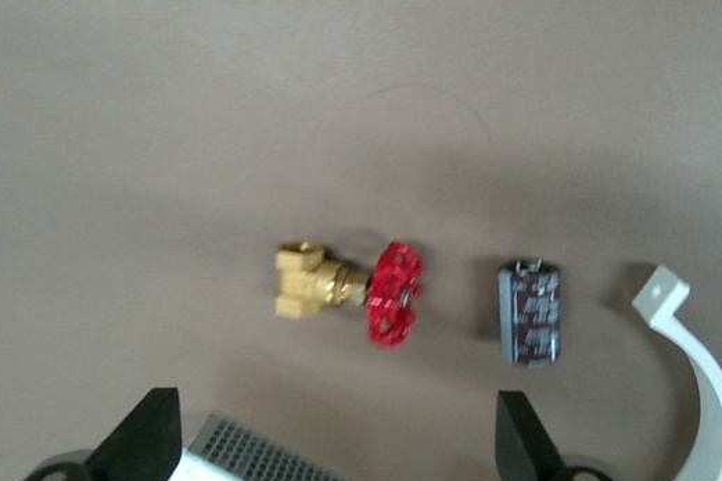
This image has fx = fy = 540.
Shifting the white curved clip seen at (710, 466) onto where the red handwheel seen at (392, 290) is means going, along the camera's axes, 16.5 centimetres to the left, 9.5 centimetres up and 2.8 centimetres back.
The gripper backs away from the capacitor by moving to the left.
Horizontal move in the image needed to bring the white curved clip to the red-handled brass valve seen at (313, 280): left.
Gripper direction (vertical, image) to get away from the capacitor: down.
The way the red-handled brass valve must go, vertically in the frame, to land at the white curved clip is down.
